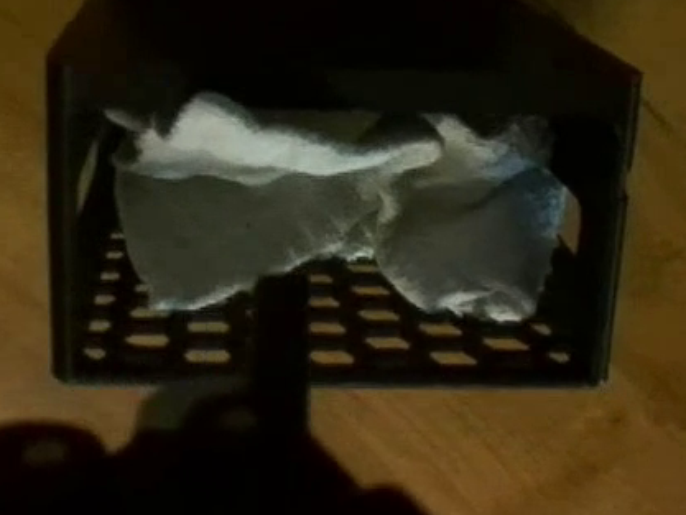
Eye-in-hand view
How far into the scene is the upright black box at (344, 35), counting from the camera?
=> ~0.312m
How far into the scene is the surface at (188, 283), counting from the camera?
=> ~0.297m
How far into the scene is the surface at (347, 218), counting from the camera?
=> ~0.311m
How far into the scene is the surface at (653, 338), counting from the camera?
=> ~0.448m
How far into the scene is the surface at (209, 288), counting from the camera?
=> ~0.298m
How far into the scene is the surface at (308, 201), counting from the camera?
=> ~0.308m
